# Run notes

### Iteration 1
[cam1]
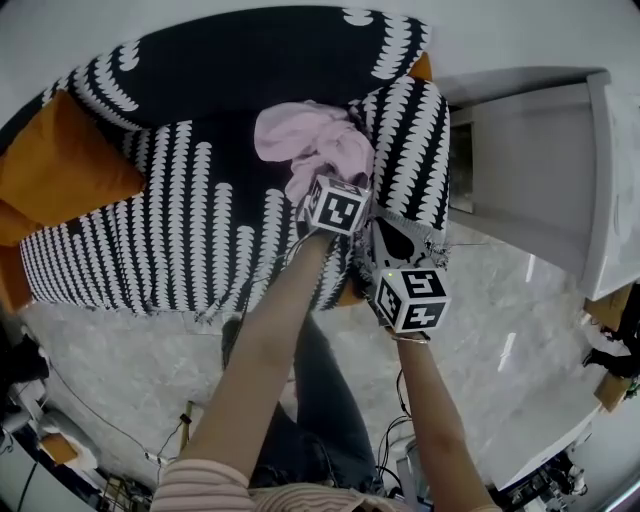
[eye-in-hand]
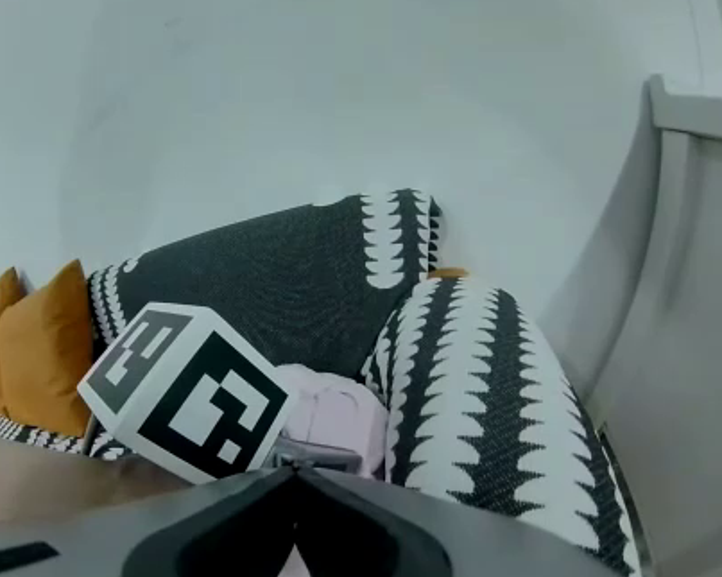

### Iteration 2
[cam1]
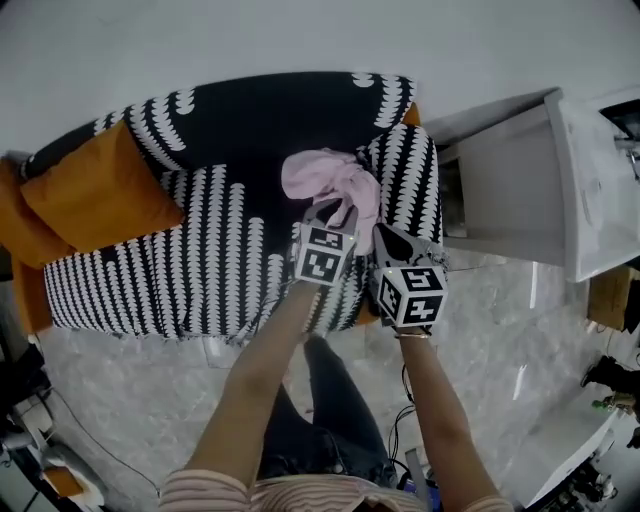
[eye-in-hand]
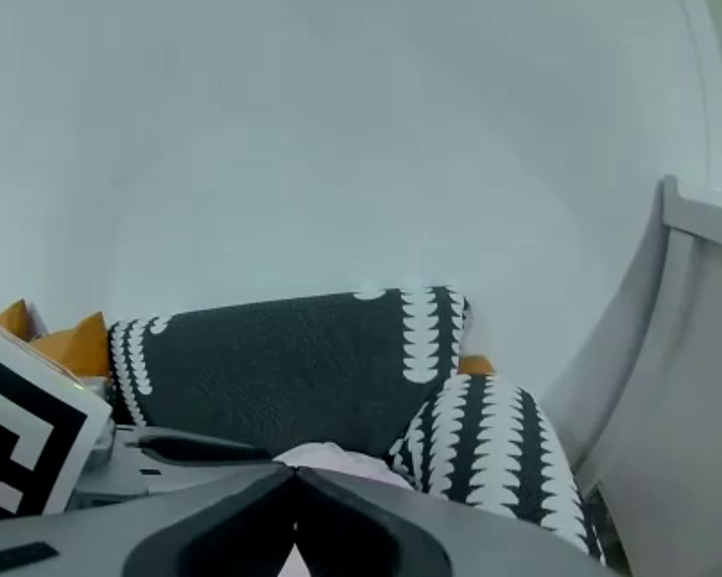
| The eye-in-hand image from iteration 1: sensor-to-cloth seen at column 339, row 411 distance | 224 mm. |
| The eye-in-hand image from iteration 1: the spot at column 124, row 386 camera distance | 74 mm. |
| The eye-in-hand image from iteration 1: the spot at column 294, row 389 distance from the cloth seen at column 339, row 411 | 115 mm. |
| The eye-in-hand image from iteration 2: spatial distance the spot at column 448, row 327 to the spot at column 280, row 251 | 256 mm. |
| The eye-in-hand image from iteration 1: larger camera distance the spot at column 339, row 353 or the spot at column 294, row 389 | The spot at column 339, row 353. |
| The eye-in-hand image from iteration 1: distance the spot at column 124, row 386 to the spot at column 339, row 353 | 294 mm. |
